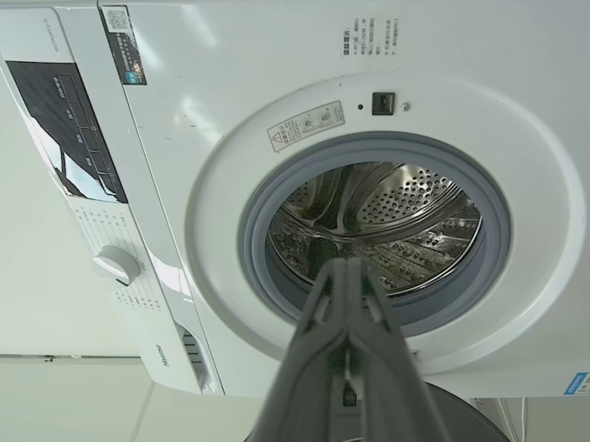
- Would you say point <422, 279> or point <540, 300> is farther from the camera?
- Point <422, 279>
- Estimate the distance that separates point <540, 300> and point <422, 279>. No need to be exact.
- Approximately 18 centimeters
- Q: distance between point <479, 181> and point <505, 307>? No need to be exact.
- Approximately 23 centimeters
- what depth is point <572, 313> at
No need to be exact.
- Approximately 53 centimeters
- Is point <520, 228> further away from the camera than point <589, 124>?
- Yes
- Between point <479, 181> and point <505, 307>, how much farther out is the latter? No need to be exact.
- Approximately 11 centimeters
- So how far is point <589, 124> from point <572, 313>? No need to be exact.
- Approximately 29 centimeters
